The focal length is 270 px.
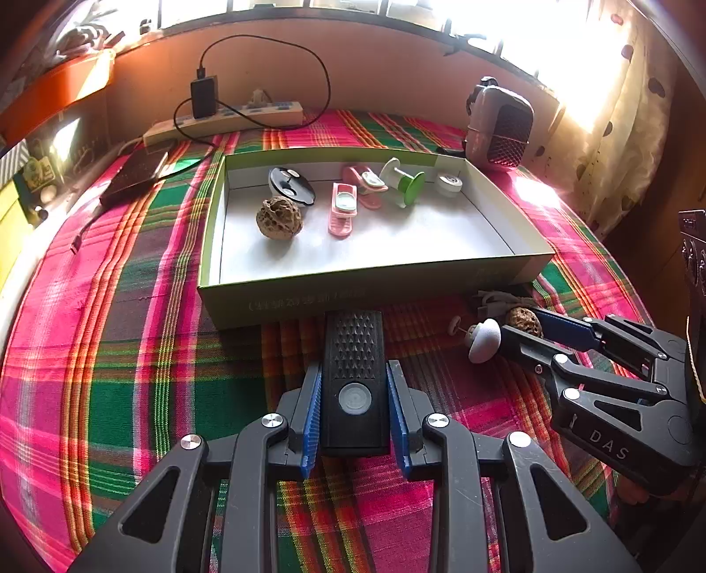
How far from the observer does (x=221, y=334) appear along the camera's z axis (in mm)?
133

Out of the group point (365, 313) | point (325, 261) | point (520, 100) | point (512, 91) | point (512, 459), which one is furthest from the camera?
point (512, 91)

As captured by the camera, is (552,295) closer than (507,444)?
No

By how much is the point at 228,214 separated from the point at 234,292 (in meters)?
0.11

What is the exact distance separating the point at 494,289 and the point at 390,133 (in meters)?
0.32

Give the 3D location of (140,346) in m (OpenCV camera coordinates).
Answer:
(-0.121, 0.027, 0.119)

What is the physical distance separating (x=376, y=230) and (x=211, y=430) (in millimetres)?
170

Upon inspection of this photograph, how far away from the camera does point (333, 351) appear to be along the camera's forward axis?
0.11 meters

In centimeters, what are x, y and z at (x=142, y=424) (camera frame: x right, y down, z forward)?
(-10.6, 6.3, 9.5)

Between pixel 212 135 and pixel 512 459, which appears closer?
pixel 512 459

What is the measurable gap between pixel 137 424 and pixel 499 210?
1.034 feet

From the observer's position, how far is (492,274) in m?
0.16

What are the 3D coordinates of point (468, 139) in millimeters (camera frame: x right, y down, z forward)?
(164, -227, 313)

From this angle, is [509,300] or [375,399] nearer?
[375,399]

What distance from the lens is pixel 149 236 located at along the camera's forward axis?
0.17 meters

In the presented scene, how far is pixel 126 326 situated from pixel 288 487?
132 mm

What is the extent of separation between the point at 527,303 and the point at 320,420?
0.16m

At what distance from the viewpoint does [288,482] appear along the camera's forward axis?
0.10 meters

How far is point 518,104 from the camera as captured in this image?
0.25 meters

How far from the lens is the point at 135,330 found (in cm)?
12.4

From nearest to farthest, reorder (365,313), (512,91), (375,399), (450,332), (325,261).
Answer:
(375,399)
(365,313)
(450,332)
(325,261)
(512,91)

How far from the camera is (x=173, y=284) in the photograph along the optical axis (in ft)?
0.48

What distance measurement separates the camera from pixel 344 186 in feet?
0.65
